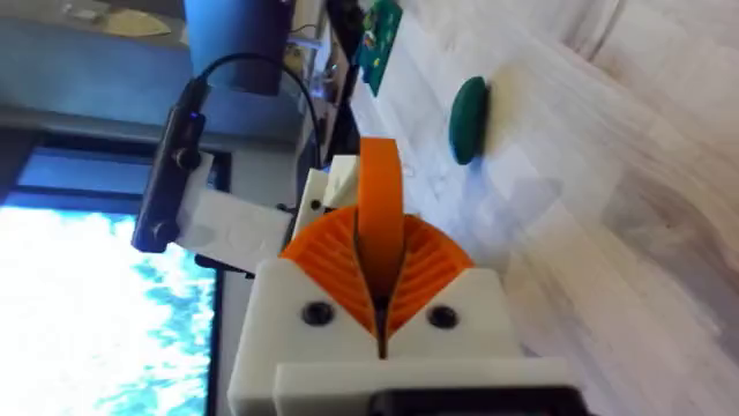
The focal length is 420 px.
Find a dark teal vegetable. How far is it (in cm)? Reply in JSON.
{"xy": [469, 116], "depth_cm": 43.9}
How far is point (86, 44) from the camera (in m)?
2.372
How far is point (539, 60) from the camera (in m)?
0.377
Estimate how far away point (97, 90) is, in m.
2.641
